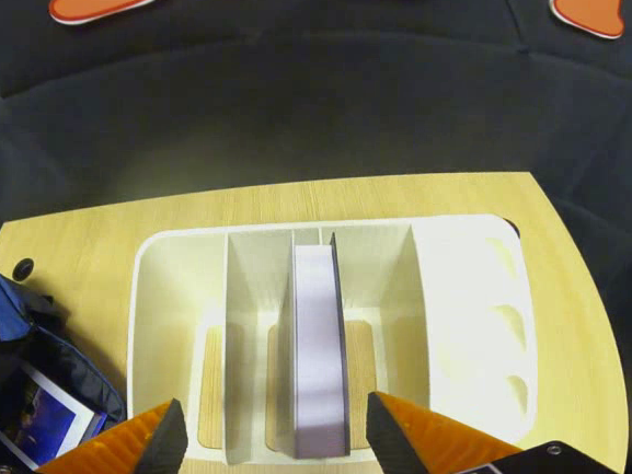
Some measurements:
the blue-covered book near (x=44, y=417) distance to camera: 11.4 in
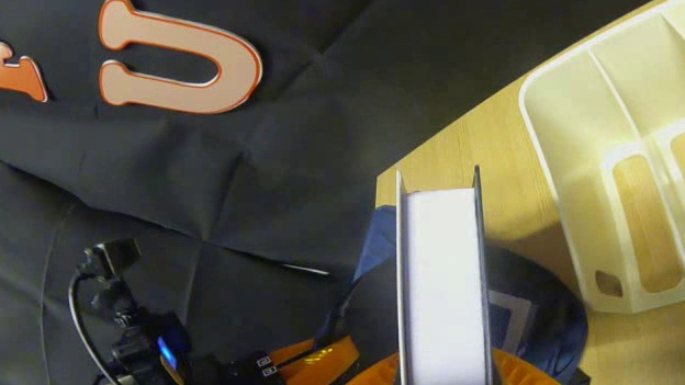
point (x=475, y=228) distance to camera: 4.6 in
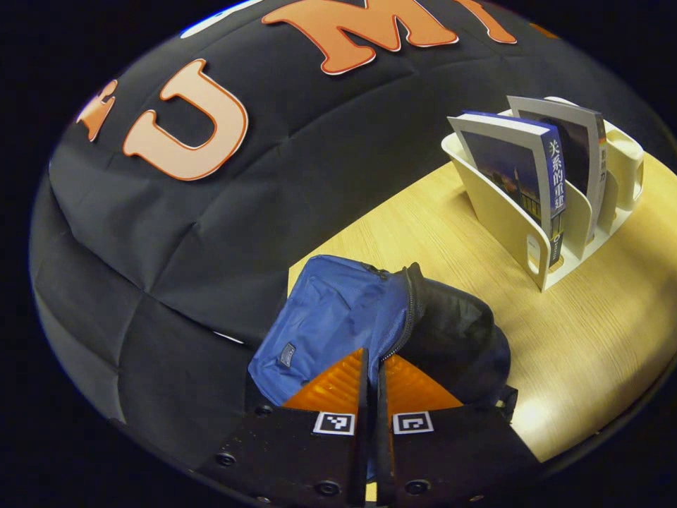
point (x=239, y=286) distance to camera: 26.7 in
